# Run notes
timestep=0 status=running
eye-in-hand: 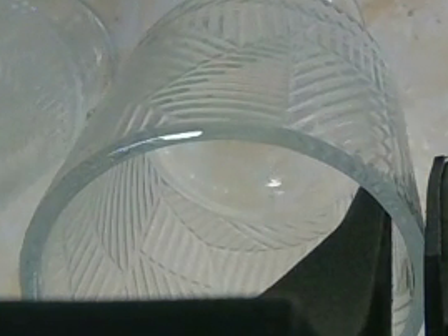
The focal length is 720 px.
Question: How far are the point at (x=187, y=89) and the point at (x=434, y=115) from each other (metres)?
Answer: 0.180 m

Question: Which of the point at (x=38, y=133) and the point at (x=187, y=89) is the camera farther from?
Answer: the point at (x=38, y=133)

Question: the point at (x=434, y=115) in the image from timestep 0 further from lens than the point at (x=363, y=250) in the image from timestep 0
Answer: yes

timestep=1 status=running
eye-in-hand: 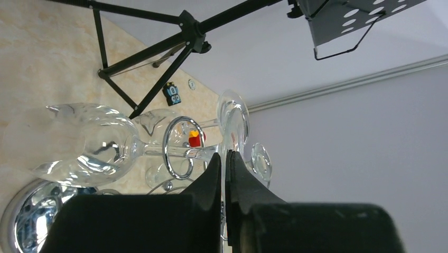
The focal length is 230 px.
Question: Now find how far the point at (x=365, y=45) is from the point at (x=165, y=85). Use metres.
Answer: 0.672 m

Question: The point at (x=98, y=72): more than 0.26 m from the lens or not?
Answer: yes

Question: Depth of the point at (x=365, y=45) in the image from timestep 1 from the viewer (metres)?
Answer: 0.762 m

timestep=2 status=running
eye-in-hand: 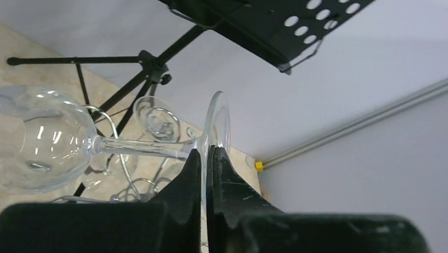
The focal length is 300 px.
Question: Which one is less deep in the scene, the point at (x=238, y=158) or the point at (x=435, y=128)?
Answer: the point at (x=435, y=128)

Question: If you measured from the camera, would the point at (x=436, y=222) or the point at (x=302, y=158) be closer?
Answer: the point at (x=436, y=222)

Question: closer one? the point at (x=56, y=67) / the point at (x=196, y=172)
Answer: the point at (x=196, y=172)

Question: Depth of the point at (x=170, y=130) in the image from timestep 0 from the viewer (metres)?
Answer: 0.115 m

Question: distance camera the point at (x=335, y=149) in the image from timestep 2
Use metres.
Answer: 1.106 m

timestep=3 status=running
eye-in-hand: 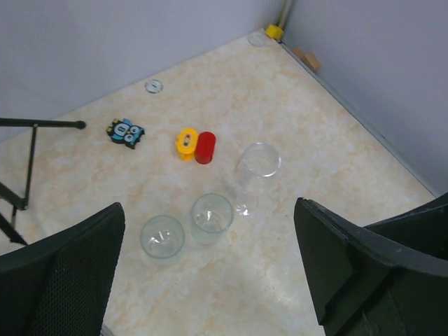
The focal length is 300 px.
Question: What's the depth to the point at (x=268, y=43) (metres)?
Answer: 0.837 m

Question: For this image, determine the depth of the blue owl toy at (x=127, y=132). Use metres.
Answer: 0.631 m

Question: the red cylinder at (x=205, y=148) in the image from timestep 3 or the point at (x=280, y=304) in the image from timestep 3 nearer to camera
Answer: the point at (x=280, y=304) in the image from timestep 3

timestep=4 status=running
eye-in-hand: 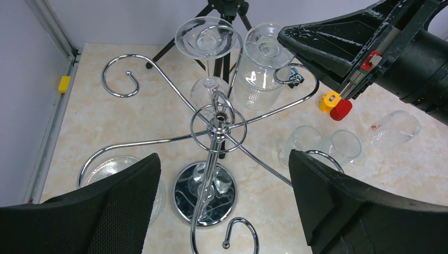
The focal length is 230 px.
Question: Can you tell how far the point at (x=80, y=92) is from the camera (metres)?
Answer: 0.586 m

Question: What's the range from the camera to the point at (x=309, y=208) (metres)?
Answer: 0.114 m

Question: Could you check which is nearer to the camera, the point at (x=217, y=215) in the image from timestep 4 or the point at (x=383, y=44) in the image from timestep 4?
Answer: the point at (x=383, y=44) in the image from timestep 4

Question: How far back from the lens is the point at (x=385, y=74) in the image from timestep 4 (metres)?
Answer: 0.208 m

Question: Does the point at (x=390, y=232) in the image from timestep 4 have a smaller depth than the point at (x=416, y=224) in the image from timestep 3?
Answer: yes

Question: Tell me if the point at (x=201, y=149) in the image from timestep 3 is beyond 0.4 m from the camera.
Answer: yes

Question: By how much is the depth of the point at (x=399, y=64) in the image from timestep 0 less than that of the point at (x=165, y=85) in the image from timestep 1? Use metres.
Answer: 0.408 m

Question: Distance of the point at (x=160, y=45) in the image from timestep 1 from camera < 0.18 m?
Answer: no

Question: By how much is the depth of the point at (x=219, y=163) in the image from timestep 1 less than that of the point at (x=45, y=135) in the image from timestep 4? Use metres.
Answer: 0.444 m

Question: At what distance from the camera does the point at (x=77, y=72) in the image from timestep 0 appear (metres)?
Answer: 0.261 m

